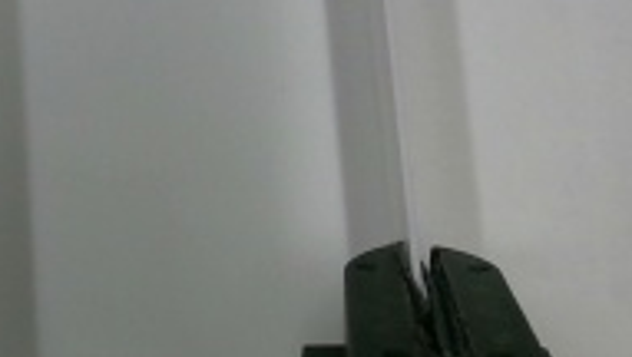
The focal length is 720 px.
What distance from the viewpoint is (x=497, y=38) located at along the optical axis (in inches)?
6.88

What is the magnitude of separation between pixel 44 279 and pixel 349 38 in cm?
9.3

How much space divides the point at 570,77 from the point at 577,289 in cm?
5.0

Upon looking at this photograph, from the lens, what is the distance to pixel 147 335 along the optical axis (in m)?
0.166

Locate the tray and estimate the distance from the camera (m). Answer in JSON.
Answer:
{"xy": [150, 196], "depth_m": 0.174}

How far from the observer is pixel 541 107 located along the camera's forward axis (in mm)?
171

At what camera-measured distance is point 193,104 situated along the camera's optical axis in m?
0.179

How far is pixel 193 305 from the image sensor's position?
0.549ft

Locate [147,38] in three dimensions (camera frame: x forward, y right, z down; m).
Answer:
(0.182, -0.041, -0.034)

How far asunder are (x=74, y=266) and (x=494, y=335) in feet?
0.390

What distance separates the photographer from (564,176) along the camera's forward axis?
16.8cm

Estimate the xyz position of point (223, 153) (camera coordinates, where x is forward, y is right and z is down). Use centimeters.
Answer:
(17.6, -2.2, -0.6)

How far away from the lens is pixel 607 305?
164 mm

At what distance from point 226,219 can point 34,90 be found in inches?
2.26

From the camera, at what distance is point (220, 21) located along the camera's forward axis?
0.597 feet
